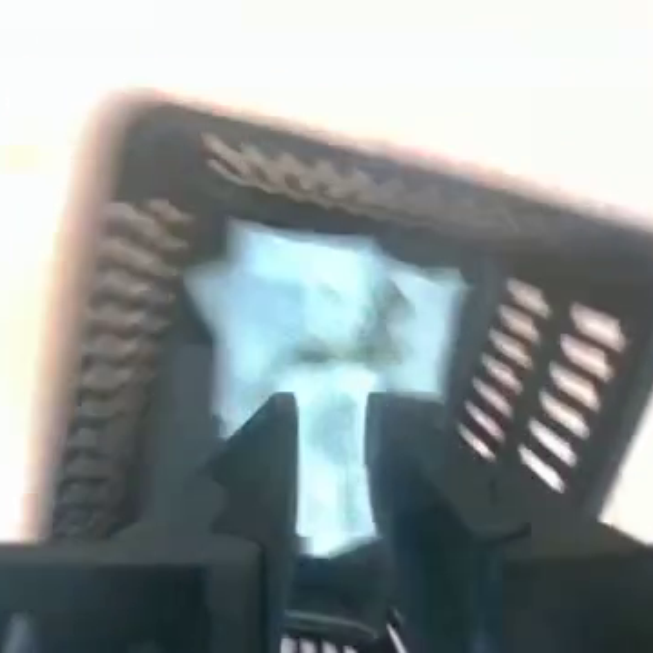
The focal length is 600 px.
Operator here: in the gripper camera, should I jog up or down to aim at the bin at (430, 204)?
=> Up.
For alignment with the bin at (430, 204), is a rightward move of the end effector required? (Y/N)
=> Y.
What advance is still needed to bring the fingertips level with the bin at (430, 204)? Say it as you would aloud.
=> Twenty-eight millimetres.
